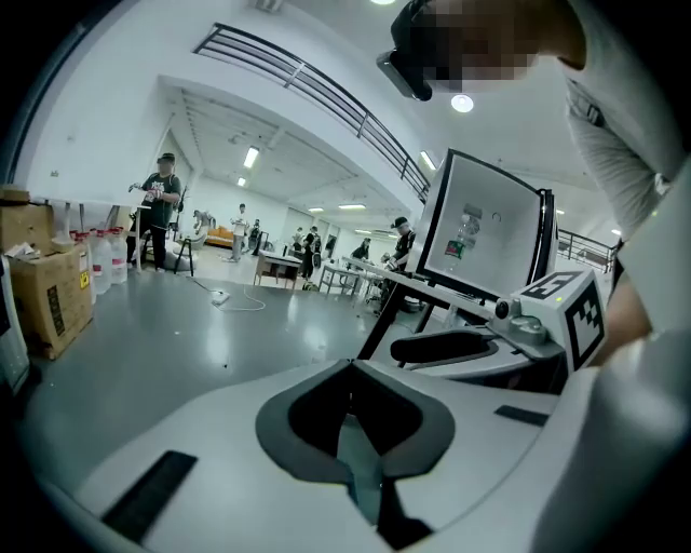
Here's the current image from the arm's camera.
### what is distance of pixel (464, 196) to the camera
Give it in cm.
Looks like 58.5 cm.

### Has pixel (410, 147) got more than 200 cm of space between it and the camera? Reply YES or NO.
YES

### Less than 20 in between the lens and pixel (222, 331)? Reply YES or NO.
NO

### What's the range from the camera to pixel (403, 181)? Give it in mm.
It's 3277 mm away.

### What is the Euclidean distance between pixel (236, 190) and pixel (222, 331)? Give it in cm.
Around 610.6 cm.

